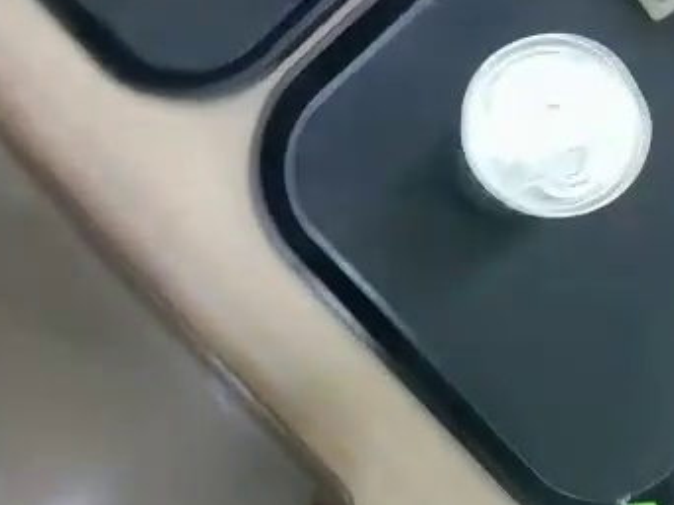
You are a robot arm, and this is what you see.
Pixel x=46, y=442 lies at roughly 330 millimetres from the camera.
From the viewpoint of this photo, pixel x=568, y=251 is 304 millimetres away.
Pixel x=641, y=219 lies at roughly 300 millimetres from the camera.
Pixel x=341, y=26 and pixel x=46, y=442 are 245 millimetres apart.
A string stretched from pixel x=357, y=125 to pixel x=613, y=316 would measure 143 millimetres.
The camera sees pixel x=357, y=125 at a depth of 310 millimetres.
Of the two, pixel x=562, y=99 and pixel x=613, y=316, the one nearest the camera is pixel x=562, y=99.
